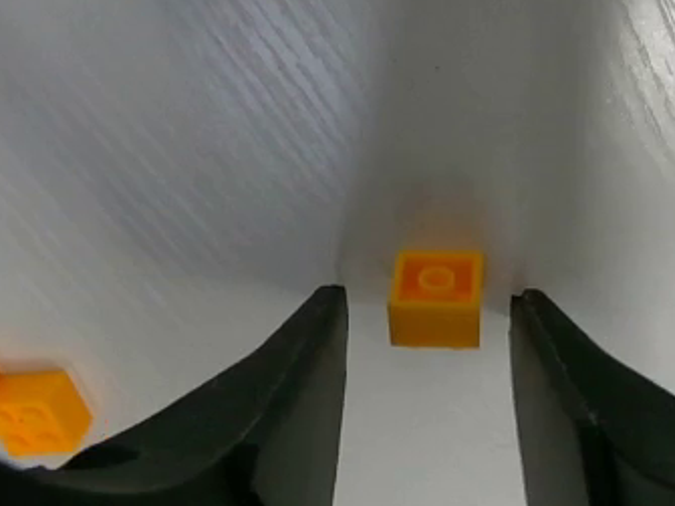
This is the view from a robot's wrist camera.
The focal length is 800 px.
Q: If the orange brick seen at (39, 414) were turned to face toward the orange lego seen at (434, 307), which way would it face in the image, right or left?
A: right
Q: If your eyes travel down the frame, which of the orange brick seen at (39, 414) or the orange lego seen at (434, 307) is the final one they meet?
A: the orange brick
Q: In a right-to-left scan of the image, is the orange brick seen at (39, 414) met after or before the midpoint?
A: after
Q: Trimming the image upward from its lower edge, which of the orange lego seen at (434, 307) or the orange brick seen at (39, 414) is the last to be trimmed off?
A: the orange lego
